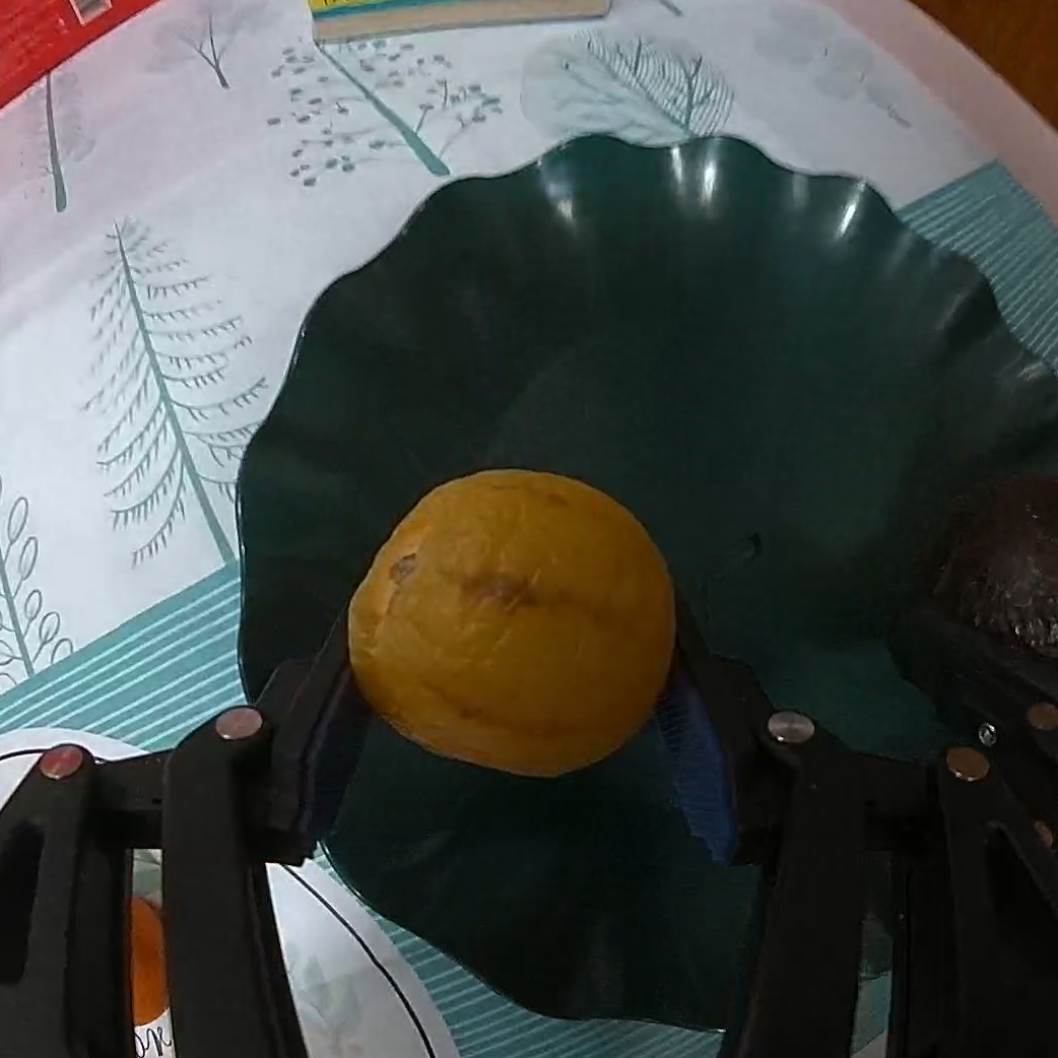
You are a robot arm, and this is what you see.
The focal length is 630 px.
Prompt: To start with the rightmost of the two items in the image, which should the arm pick up, the dark avocado or the yellow-orange citrus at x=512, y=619? Return JSON.
Response: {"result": "the dark avocado"}

Prompt: If this shot were displayed unmirrored, unlike a selfie preview, is the yellow-orange citrus on the left or right of the dark avocado? Return JSON.
Response: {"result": "left"}

